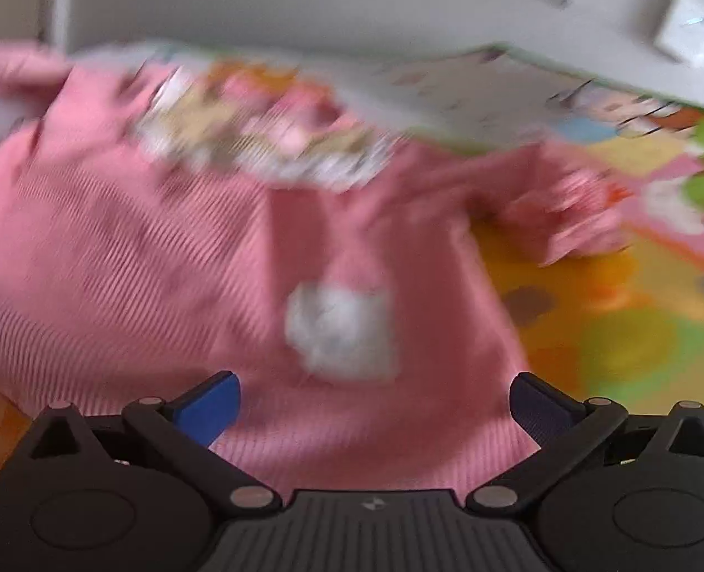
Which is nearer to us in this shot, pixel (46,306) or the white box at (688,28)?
pixel (46,306)
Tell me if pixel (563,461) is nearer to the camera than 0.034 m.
nope
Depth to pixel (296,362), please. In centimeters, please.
around 17.7 cm
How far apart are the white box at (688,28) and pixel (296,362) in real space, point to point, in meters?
around 1.051 m
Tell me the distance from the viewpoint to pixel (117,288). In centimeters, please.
around 17.9 cm
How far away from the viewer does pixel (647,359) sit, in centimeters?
around 17.9 cm
